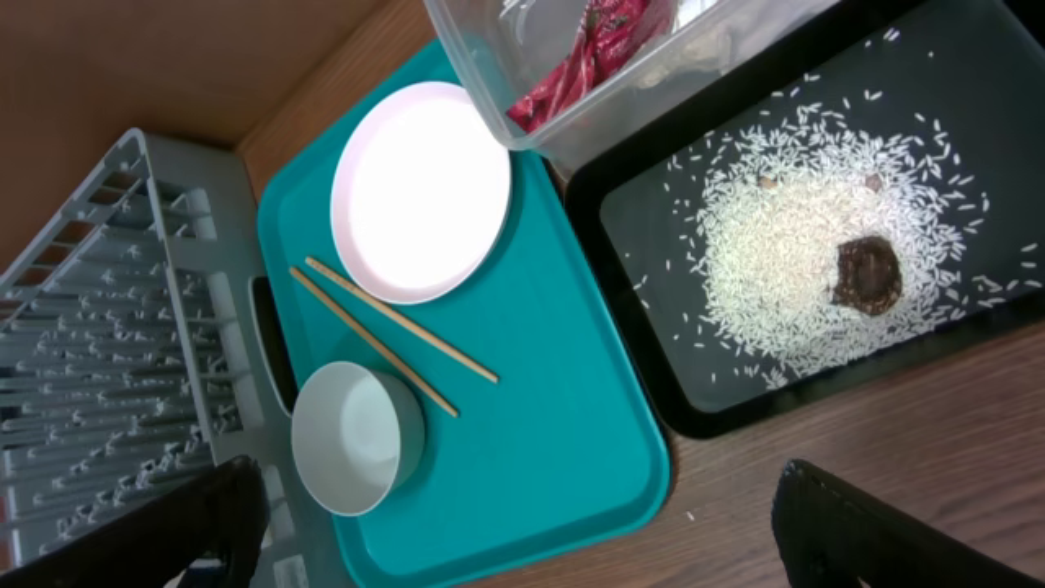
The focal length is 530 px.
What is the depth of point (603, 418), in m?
0.37
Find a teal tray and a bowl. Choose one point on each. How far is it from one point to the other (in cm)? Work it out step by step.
Teal tray: at (539, 481), depth ≈ 38.9 cm
Bowl: at (356, 425), depth ≈ 46.8 cm
Difference across the image ≈ 16.0 cm
Depth difference = 46.8 - 38.9 = 7.9 cm
Straight-line distance = sqrt(difference across the image^2 + depth difference^2) = sqrt(16.0^2 + 7.9^2) = 17.8 cm
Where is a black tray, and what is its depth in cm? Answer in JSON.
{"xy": [973, 84], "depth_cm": 28.6}
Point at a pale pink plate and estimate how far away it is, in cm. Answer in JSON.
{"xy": [422, 177], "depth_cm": 45.6}
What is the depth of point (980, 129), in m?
0.28
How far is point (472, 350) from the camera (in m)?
0.42
